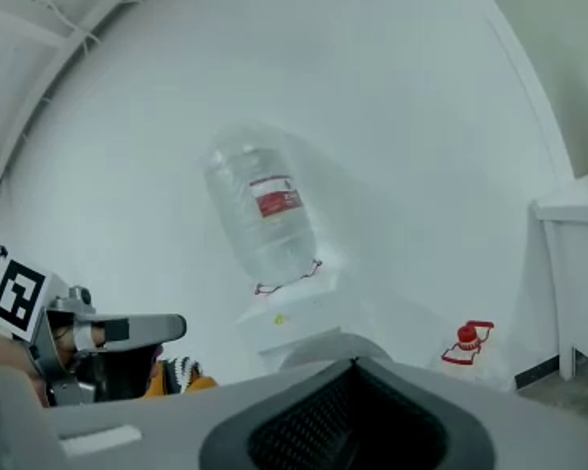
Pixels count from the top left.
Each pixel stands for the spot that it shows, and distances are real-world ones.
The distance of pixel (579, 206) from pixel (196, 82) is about 159.1 cm.
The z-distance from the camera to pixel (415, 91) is 75.5 cm.
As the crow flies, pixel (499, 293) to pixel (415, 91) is 87.3 cm.
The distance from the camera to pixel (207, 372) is 113.8 cm.
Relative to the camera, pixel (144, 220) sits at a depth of 115.6 cm.
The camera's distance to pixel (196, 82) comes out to 102.3 cm.
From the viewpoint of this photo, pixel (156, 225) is 113.0 cm away.
